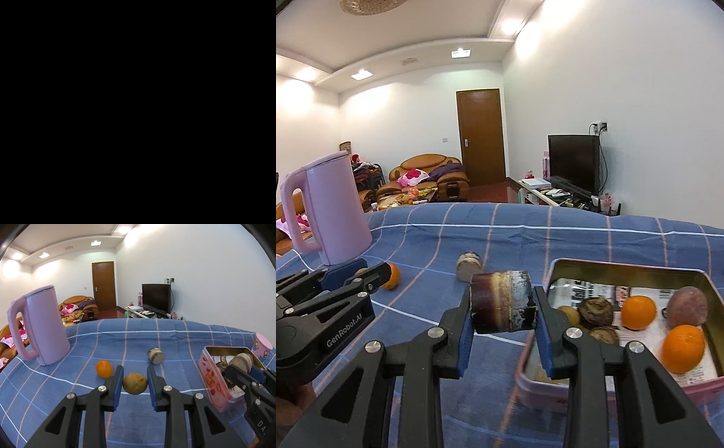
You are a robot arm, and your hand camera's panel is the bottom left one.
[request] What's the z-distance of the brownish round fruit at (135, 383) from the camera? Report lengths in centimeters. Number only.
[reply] 10
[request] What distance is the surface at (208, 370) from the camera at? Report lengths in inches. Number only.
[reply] 7
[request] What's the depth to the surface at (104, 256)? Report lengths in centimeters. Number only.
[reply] 302
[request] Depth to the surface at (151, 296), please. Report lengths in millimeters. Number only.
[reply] 1713
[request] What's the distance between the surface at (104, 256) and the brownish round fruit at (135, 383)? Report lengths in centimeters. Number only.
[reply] 467
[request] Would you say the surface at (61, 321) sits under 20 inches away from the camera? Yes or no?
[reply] yes
